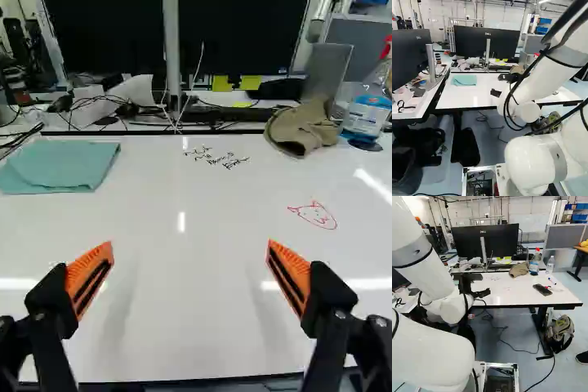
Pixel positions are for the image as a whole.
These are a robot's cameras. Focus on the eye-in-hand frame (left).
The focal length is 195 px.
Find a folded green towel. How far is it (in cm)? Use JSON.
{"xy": [57, 166], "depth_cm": 44.1}
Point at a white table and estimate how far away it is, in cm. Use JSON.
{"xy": [188, 326], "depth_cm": 21.0}
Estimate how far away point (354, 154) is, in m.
0.531
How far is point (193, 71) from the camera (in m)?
0.663
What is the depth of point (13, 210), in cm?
35.3
